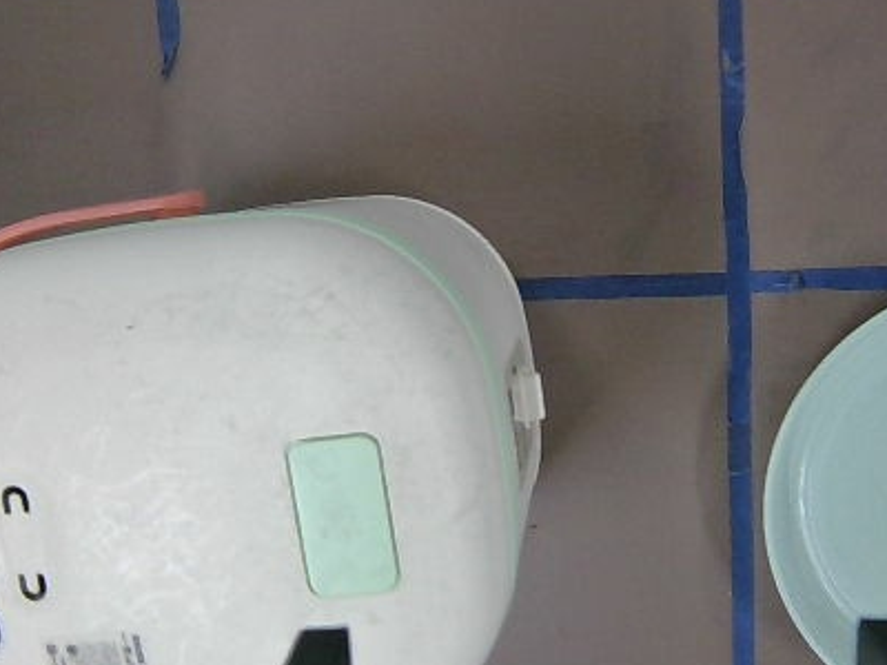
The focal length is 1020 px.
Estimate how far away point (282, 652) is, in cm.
28.9
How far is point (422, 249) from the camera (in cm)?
31.6
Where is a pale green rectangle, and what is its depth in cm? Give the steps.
Position in the image: (338, 479)
Edge pixels: (330, 438), (356, 595)
Apparent span = √((356 - 330)² + (595 - 438)²) = 159 px
True span ≈ 4.5 cm
Depth = focal length · true span / apparent span = 1020 · 4.5 / 159 = 28.9 cm
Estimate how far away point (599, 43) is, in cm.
43.3
